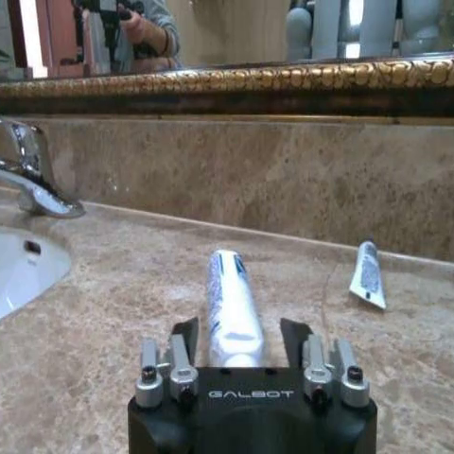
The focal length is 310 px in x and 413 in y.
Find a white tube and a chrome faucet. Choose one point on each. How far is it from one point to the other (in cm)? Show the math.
White tube: at (235, 331), depth ≈ 21.0 cm
Chrome faucet: at (40, 198), depth ≈ 52.1 cm
Difference in the image plane ≈ 33.4 cm
Depth difference = 52.1 - 21.0 = 31.1 cm
Straight-line distance = √(difference in the image plane² + depth difference²) = √(33.4² + 31.1²) = 45.6 cm
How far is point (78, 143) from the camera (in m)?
0.597
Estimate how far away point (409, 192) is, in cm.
37.8
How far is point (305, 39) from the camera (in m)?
1.232
